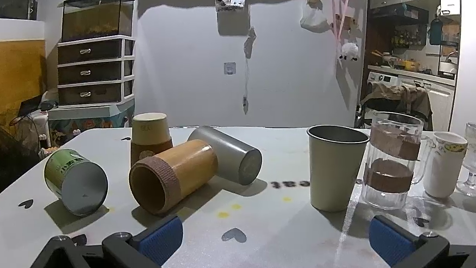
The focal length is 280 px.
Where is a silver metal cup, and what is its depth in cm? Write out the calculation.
Position in the image: (226, 154)
Edges: (217, 169), (232, 137)
Span in pixels = √((232 − 217)² + (169 − 137)²) = 35 px
True span ≈ 5.5 cm
Depth = focal length × true span ÷ span in pixels = 280 × 5.5 ÷ 35 = 44.0 cm
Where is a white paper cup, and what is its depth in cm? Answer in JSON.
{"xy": [445, 163], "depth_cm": 37.5}
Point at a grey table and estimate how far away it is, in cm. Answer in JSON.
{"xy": [277, 250], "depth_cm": 28.5}
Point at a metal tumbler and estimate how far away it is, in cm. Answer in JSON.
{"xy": [335, 167], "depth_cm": 33.6}
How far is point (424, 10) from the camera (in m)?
2.51
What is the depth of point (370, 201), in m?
0.38
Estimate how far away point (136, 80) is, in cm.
117.0
